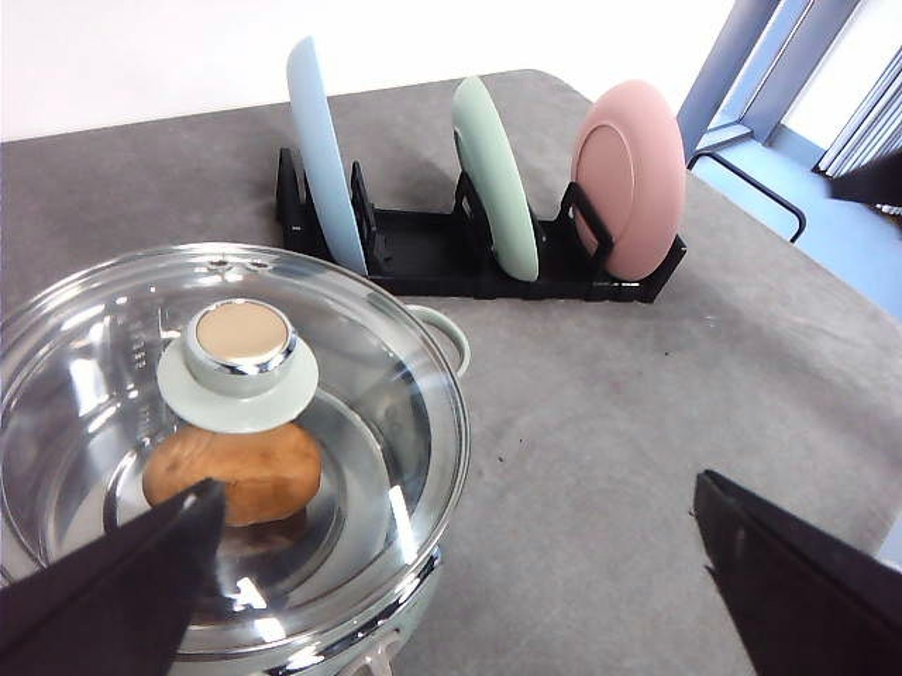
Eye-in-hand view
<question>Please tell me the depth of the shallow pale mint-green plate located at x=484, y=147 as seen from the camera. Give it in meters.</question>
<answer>0.544</answer>
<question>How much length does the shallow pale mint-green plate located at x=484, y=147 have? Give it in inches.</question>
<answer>7.8</answer>
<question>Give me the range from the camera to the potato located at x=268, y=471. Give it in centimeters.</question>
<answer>35.2</answer>
